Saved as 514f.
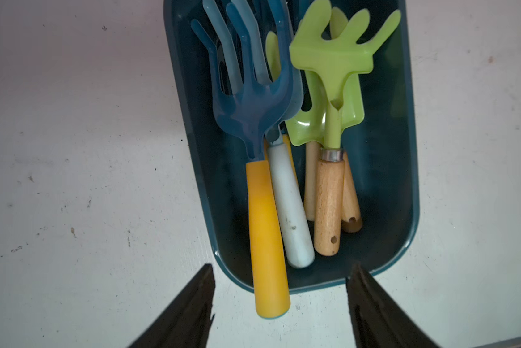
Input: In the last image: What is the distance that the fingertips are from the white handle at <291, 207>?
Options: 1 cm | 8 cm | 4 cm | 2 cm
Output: 8 cm
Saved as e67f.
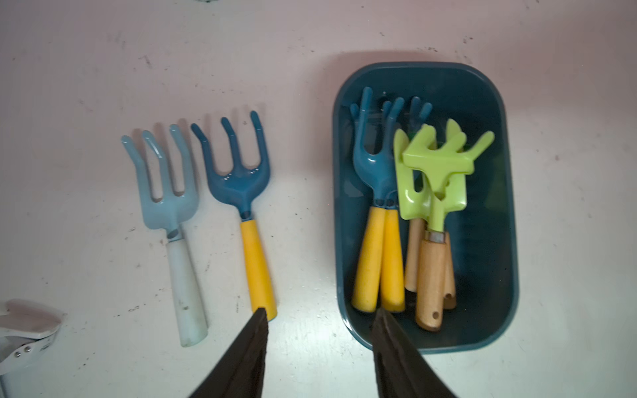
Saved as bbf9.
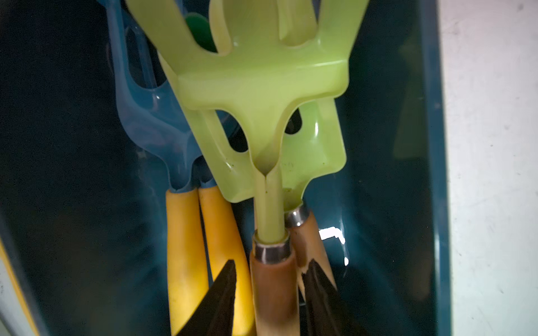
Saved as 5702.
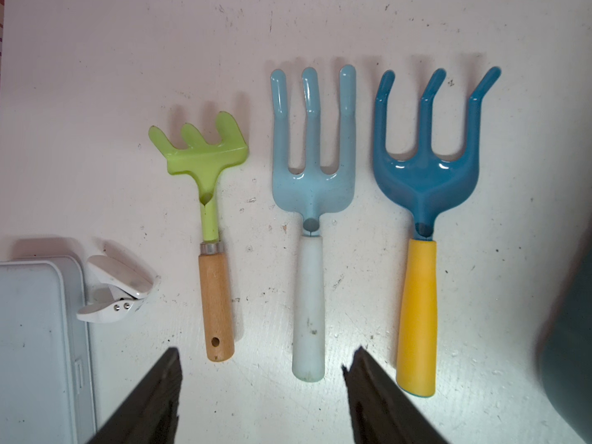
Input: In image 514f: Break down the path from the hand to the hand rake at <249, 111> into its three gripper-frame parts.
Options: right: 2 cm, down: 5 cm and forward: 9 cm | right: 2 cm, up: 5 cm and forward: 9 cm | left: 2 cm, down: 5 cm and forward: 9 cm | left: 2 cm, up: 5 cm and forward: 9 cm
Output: left: 2 cm, up: 5 cm and forward: 9 cm
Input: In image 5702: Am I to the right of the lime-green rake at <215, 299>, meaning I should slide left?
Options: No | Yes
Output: Yes
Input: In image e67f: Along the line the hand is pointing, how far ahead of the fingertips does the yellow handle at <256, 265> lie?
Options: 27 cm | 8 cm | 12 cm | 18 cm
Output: 12 cm
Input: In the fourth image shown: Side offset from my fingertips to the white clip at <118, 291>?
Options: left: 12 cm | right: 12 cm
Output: left: 12 cm
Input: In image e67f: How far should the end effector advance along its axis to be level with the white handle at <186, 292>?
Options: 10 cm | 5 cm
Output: 10 cm
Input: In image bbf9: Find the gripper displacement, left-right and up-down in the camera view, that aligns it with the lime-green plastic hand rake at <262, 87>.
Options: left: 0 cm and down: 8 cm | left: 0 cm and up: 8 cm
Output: left: 0 cm and up: 8 cm
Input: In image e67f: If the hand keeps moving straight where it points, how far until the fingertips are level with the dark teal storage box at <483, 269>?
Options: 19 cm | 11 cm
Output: 11 cm
